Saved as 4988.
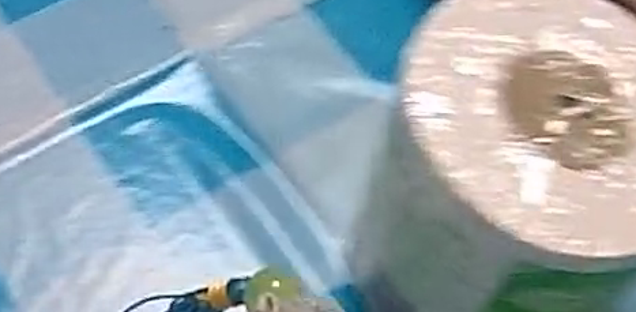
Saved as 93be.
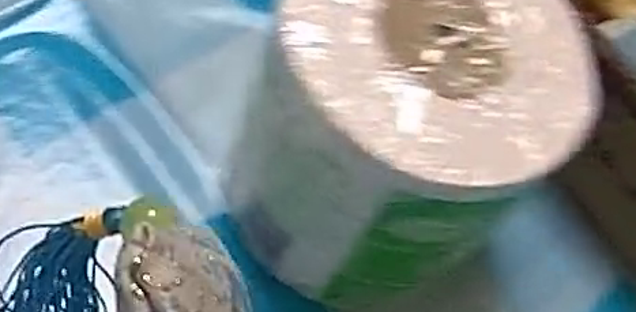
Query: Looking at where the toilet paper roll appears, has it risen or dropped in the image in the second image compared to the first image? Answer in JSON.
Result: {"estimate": "risen"}
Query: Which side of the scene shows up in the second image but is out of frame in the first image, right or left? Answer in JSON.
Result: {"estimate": "right"}
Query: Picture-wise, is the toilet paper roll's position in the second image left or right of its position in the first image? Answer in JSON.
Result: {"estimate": "left"}
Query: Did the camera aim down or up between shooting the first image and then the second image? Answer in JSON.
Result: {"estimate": "down"}
